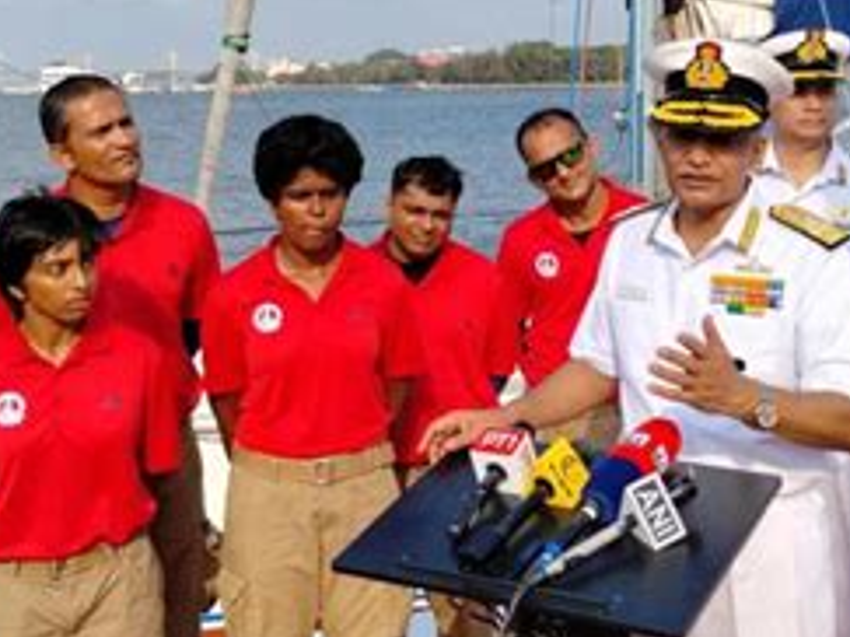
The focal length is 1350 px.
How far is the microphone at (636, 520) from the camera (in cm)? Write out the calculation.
Edge pixels: (532, 570), (688, 528)
True size parallel to the image plane ~ 21.0 cm
Size in pixels = sqrt((688 - 532)**2 + (570 - 528)**2) = 162 px
Depth = focal length * true size / size in pixels = 1350 * 21.0 / 162 = 175.0 cm
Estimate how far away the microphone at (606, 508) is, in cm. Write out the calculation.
Edge pixels: (664, 417), (548, 578)
True size parallel to the image plane ~ 27.1 cm
Size in pixels = sqrt((664 - 548)**2 + (578 - 417)**2) = 198 px
Depth = focal length * true size / size in pixels = 1350 * 27.1 / 198 = 184.8 cm
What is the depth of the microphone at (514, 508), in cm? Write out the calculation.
Edge pixels: (454, 547), (590, 459)
True size parallel to the image plane ~ 22.2 cm
Size in pixels = sqrt((590 - 454)**2 + (547 - 459)**2) = 162 px
Depth = focal length * true size / size in pixels = 1350 * 22.2 / 162 = 185.0 cm
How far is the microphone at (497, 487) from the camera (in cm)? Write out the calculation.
Edge pixels: (493, 431), (473, 533)
True size parallel to the image plane ~ 14.8 cm
Size in pixels = sqrt((493 - 473)**2 + (533 - 431)**2) = 104 px
Depth = focal length * true size / size in pixels = 1350 * 14.8 / 104 = 192.1 cm
